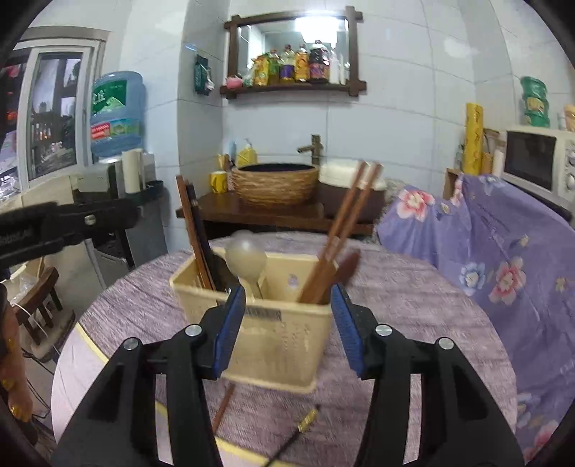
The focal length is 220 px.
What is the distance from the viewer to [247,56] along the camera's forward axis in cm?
96.2

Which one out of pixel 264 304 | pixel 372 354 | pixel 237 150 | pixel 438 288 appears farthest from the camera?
pixel 237 150

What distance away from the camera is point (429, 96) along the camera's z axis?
2.730 feet

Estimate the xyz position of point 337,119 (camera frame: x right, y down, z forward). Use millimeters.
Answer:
(256, -582, 1014)

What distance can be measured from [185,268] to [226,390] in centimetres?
16.2

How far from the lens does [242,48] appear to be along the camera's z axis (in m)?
0.938

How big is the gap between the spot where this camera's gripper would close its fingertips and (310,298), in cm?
8.3

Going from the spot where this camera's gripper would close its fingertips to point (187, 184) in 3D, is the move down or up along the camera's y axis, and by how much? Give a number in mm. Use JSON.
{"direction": "up", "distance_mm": 85}

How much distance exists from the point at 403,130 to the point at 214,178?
102.4 cm

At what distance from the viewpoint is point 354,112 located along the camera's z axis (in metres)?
0.979

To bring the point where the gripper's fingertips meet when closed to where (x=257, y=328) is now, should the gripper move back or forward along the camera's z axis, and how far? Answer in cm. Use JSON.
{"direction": "forward", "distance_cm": 4.0}

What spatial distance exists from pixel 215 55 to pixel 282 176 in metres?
0.871

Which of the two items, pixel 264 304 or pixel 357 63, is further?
pixel 357 63

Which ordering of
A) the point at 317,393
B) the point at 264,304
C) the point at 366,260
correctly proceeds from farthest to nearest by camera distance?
the point at 366,260, the point at 317,393, the point at 264,304

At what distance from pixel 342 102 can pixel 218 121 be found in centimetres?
68.4

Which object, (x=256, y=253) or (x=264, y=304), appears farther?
(x=256, y=253)

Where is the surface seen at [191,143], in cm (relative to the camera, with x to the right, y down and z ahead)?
(-45.4, -41.4, 90.5)

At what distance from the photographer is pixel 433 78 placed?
0.779 meters

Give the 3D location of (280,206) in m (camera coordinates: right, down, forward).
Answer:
(-0.027, -0.098, 0.834)

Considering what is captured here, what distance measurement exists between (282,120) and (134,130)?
29.54 inches

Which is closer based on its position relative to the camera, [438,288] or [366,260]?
[438,288]

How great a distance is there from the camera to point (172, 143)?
0.818m

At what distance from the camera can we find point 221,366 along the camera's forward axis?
0.068 metres

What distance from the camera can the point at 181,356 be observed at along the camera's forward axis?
62mm

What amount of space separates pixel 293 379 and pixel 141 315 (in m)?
0.287

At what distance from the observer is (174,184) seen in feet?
2.927

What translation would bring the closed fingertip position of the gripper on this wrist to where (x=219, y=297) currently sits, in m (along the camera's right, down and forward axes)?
(-0.054, 0.014, 0.031)
